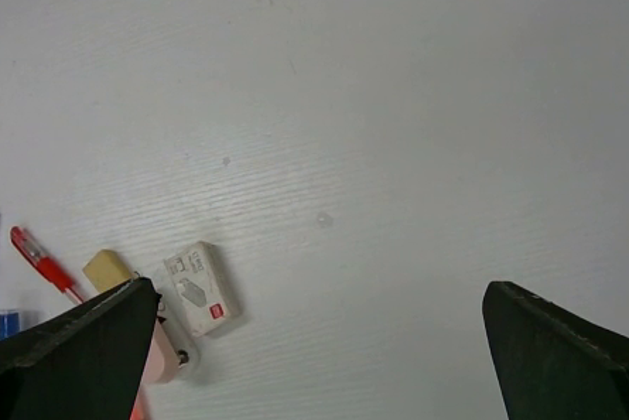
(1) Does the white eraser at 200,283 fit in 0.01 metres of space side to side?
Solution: No.
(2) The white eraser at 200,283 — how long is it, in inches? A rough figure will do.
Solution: It measures roughly 2 inches.
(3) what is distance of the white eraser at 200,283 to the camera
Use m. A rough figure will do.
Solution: About 0.36 metres from the camera.
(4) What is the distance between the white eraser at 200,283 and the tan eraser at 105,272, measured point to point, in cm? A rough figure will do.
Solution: Straight line: 7 centimetres.
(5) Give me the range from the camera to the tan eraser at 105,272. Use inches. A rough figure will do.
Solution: It's roughly 15 inches from the lens.
